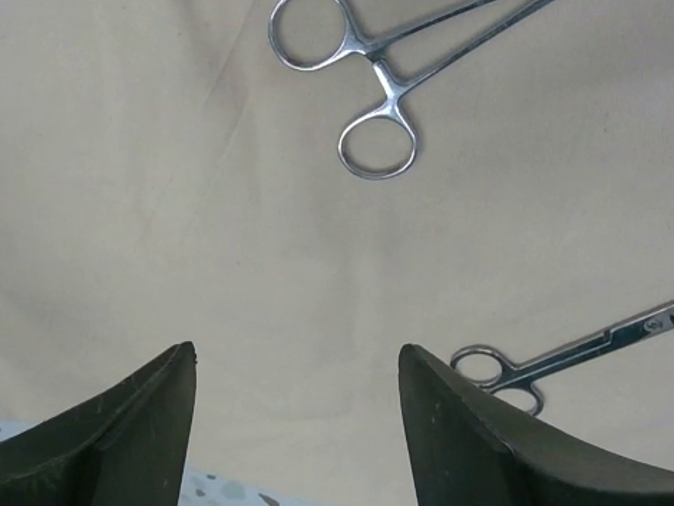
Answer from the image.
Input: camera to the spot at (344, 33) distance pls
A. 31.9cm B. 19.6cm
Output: B. 19.6cm
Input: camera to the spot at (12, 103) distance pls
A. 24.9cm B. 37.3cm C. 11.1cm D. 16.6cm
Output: A. 24.9cm
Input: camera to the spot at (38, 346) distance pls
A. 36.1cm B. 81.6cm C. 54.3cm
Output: A. 36.1cm
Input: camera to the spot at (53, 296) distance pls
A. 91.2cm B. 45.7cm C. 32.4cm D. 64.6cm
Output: C. 32.4cm
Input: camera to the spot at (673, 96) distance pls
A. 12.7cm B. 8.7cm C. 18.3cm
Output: C. 18.3cm
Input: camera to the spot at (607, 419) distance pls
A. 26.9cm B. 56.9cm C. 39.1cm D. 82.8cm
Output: A. 26.9cm
